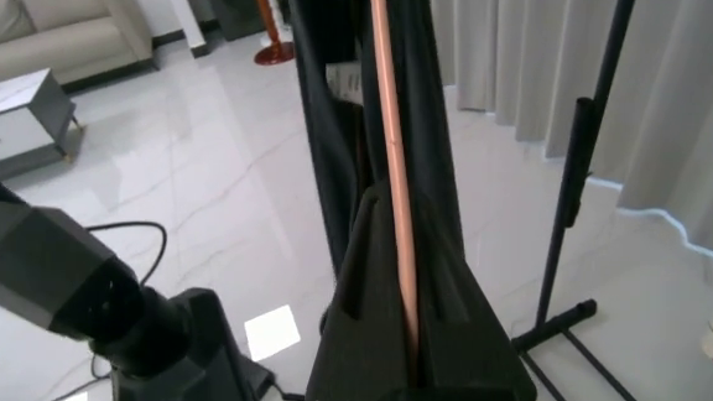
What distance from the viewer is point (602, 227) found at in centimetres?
134.1

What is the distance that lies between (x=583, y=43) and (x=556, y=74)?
149 millimetres

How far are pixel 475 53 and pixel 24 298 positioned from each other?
1.90 meters

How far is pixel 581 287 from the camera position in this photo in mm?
1194

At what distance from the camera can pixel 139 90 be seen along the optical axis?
3.08 meters

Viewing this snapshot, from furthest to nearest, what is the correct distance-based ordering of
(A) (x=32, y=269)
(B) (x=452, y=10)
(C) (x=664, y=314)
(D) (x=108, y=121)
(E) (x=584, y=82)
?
1. (D) (x=108, y=121)
2. (B) (x=452, y=10)
3. (E) (x=584, y=82)
4. (C) (x=664, y=314)
5. (A) (x=32, y=269)

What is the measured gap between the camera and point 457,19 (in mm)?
1822

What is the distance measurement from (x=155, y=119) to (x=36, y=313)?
8.592 feet

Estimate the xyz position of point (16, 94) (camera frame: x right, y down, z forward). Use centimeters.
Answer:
(-196.6, -61.2, 229.4)

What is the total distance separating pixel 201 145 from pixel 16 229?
6.756ft

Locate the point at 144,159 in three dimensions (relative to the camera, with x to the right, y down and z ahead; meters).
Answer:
(-1.217, -0.237, 2.283)

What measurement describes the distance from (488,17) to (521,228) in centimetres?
93.8

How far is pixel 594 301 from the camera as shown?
1.11 meters

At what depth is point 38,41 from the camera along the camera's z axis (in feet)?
10.21

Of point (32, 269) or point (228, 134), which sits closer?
point (32, 269)

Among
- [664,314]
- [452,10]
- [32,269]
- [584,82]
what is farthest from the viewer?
[452,10]

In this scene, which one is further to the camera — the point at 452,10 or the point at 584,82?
the point at 452,10

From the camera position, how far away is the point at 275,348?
1.23 metres

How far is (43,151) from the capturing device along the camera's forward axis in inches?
92.16

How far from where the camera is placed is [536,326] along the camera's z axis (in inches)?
41.69

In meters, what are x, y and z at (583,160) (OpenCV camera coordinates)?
(0.409, -0.072, 0.710)

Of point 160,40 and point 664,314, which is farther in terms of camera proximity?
point 160,40

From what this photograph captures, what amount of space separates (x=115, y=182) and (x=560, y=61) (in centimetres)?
220.9
